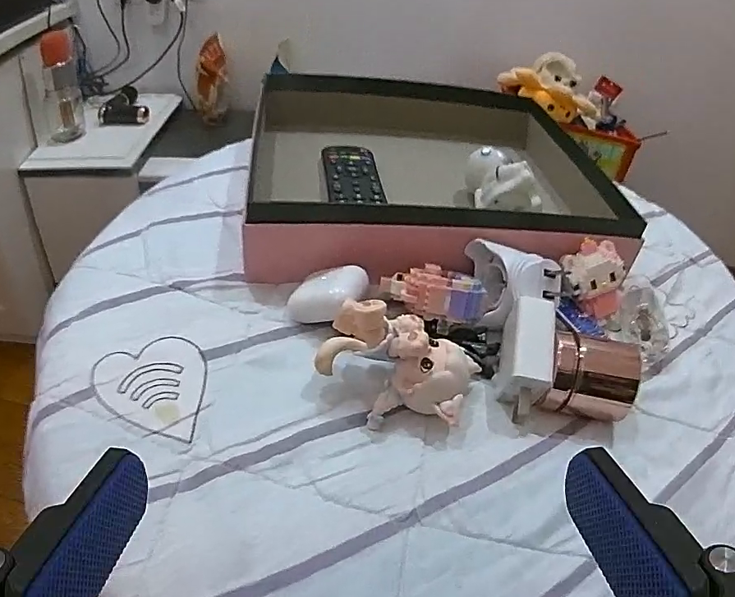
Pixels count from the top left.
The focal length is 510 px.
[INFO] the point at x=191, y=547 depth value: 18.8 centimetres
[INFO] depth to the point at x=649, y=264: 38.5 centimetres
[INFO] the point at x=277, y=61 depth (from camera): 102.6 centimetres
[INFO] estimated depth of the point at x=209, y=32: 110.5 centimetres
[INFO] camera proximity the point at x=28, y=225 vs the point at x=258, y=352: The point at x=258, y=352
